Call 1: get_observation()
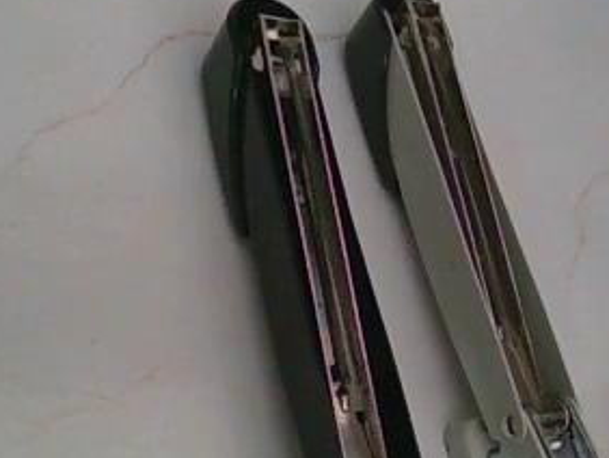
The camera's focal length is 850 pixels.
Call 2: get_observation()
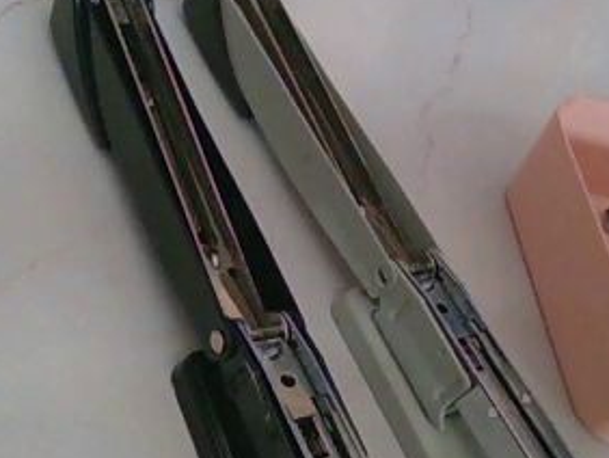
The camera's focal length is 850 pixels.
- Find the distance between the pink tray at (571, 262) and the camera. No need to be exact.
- 286 mm.
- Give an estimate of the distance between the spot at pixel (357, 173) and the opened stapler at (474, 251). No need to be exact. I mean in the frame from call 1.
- 48 mm.
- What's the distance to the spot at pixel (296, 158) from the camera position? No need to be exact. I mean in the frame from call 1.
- 223 mm.
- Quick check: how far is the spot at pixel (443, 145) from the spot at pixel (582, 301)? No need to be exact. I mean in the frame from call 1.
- 82 mm.
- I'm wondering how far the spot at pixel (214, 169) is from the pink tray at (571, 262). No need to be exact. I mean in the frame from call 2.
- 127 mm.
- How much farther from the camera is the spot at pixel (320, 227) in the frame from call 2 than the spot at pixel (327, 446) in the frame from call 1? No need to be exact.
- 83 mm.
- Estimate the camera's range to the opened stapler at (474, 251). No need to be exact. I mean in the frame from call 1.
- 240 mm.
